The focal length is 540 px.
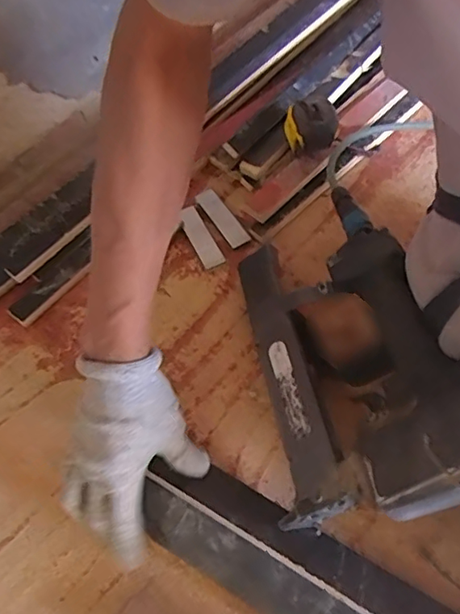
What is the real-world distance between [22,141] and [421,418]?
2.065 ft

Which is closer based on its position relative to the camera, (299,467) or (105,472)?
(105,472)

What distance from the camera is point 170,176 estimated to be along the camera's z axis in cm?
42.0

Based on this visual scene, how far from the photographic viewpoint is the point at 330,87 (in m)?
0.751

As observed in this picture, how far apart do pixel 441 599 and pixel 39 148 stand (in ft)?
2.391

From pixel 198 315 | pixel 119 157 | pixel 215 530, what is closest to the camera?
pixel 119 157

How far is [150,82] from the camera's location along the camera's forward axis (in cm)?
37.7

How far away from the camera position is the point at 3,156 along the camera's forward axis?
29.08 inches

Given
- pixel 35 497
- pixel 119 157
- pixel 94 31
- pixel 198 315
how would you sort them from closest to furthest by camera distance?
pixel 119 157 < pixel 35 497 < pixel 198 315 < pixel 94 31

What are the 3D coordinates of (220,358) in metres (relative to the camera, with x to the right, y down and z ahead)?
(-0.010, 0.057, 0.589)

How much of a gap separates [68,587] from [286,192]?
0.492 meters

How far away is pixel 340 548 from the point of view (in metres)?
0.468

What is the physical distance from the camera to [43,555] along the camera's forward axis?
491mm

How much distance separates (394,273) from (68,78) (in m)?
0.535

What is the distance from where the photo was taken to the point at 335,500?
0.442 metres

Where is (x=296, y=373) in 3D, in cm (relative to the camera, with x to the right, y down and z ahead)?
(6.4, 6.4, 52.0)

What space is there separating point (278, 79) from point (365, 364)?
0.498 metres

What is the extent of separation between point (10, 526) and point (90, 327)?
0.228 metres

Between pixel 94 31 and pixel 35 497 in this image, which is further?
pixel 94 31

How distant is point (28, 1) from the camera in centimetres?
65.2

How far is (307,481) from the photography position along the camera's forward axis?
456mm

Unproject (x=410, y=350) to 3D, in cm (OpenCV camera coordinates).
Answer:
(16.0, 3.9, 47.6)

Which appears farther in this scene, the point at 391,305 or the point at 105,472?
the point at 391,305
